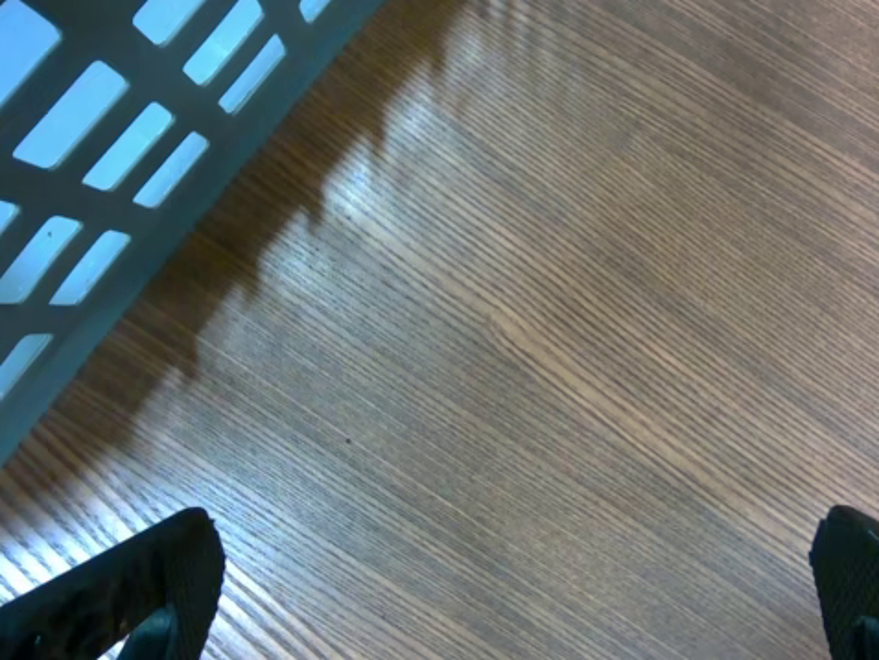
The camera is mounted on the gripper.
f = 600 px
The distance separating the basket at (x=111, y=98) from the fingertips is 13.3 centimetres.
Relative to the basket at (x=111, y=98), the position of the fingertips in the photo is lower.
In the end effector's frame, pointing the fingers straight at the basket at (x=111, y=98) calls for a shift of 9.3 centimetres left and 6.0 centimetres up.
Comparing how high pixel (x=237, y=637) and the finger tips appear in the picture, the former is lower.
